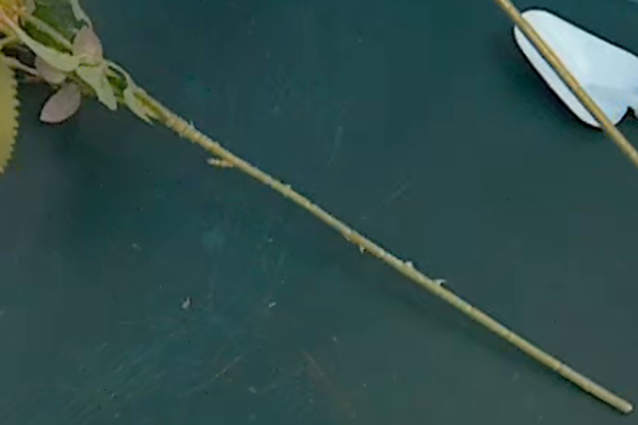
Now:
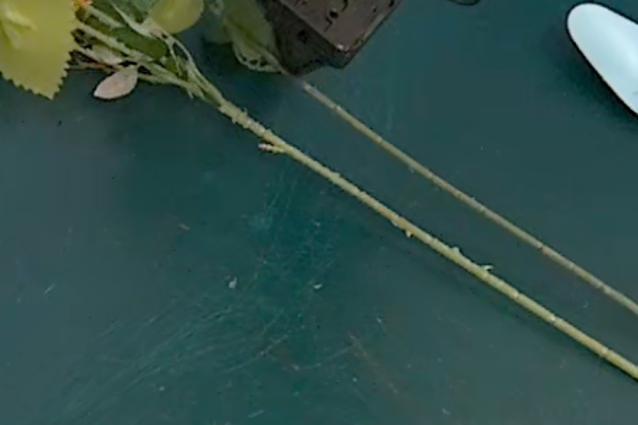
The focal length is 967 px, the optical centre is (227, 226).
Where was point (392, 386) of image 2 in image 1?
[348, 407]
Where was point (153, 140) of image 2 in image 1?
[99, 160]
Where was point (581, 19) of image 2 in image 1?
[528, 25]
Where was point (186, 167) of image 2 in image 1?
[136, 185]
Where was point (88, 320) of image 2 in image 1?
[39, 348]
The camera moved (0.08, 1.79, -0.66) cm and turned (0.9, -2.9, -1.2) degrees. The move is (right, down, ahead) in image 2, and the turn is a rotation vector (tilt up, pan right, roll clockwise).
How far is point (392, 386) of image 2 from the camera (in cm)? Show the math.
In image 1: (348, 407)
Lens distortion: small, but non-square pixels can throw off triangulation
Depth ≈ 47.8 cm
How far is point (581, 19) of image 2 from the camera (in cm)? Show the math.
In image 1: (528, 25)
Lens distortion: small, but non-square pixels can throw off triangulation
Depth ≈ 60.6 cm
